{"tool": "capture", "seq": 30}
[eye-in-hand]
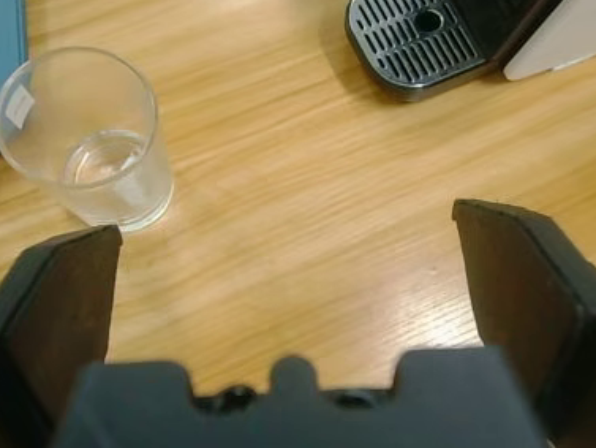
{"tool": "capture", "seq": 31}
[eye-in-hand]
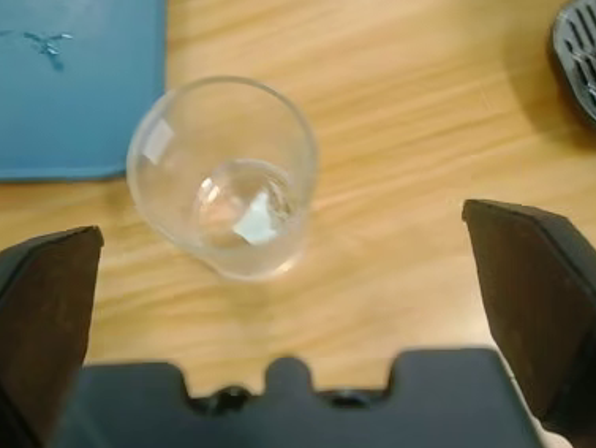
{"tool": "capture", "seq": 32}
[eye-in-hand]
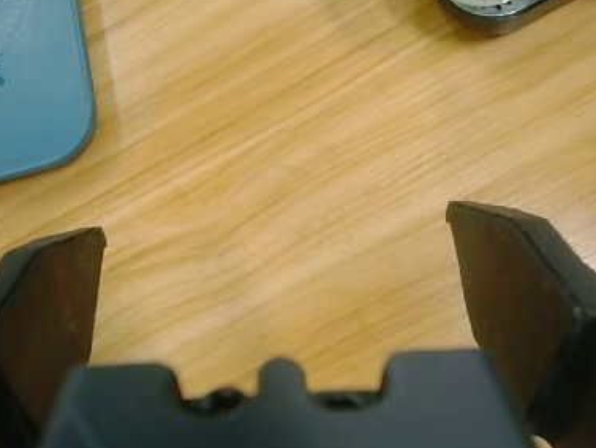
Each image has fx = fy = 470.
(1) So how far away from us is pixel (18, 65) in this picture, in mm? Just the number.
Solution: 314
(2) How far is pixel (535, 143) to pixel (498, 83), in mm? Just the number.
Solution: 41
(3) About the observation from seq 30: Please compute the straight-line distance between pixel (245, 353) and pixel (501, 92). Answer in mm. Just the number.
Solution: 256
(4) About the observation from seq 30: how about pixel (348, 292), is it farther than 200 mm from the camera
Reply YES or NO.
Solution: YES.
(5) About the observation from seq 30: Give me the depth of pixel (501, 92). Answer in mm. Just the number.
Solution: 349
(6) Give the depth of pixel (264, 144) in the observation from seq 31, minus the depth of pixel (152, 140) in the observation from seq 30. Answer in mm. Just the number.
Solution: 47
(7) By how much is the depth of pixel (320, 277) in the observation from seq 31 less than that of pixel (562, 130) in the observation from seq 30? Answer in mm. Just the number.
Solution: 98
